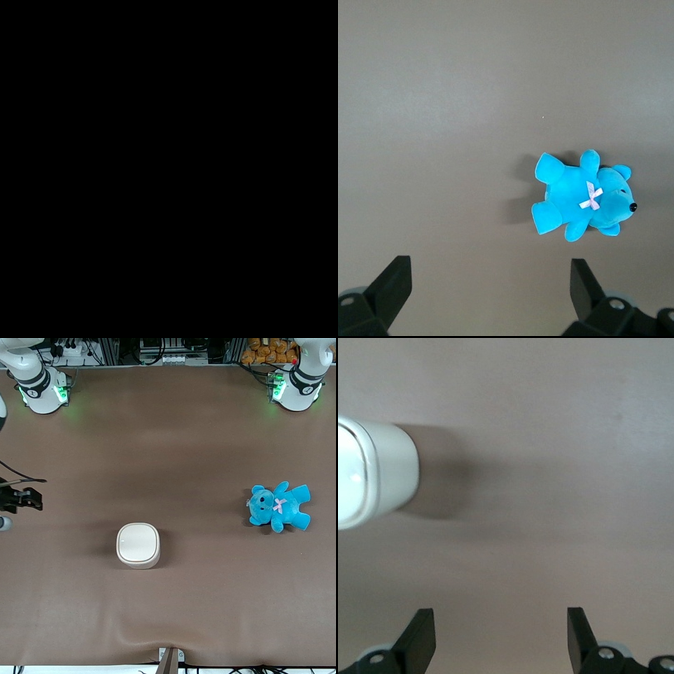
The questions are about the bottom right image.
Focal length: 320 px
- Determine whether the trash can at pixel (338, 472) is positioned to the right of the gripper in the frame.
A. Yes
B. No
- B. No
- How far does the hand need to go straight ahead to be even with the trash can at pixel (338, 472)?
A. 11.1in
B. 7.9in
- B. 7.9in
